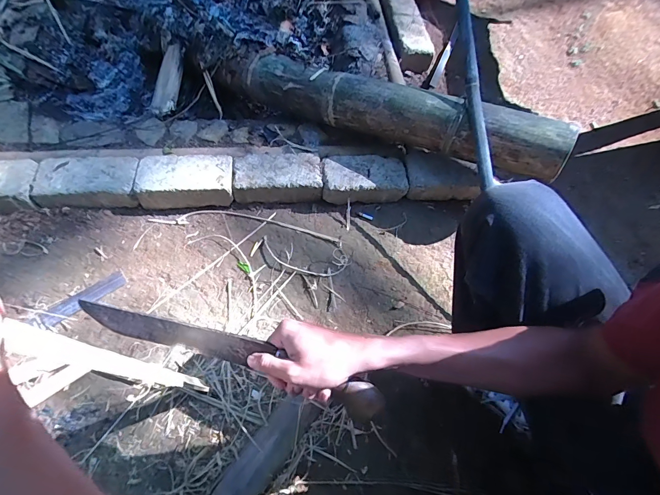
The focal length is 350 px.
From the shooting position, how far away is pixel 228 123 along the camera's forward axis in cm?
93.4

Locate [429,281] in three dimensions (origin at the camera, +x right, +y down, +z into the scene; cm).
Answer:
(22.5, 7.8, 79.6)

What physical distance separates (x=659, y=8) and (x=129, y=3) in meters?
2.16

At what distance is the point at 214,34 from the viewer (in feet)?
3.07

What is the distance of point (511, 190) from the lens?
1.372ft

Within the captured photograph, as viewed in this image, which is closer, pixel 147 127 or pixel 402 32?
pixel 147 127

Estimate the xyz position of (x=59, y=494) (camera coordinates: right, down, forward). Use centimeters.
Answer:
(-8.4, 7.7, 11.0)

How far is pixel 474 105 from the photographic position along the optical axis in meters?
0.74

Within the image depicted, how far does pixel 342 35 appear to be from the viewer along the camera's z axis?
1.16 metres

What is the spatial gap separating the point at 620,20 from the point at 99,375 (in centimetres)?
217.1

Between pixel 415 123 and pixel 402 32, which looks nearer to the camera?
pixel 415 123

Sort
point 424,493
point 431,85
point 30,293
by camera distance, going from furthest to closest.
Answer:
point 431,85 > point 30,293 > point 424,493

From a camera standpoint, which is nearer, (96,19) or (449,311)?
(449,311)

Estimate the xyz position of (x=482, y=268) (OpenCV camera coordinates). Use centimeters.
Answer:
(18.1, 2.5, 42.1)

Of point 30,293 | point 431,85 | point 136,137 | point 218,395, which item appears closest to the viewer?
point 218,395

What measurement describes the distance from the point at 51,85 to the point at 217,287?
0.80 m

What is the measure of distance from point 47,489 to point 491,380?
1.219ft

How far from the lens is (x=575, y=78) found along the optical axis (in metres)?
1.25

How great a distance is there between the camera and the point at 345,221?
863 millimetres

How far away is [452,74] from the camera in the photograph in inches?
45.84

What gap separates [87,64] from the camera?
3.593 feet

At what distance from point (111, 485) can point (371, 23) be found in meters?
1.38

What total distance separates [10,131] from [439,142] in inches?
39.98
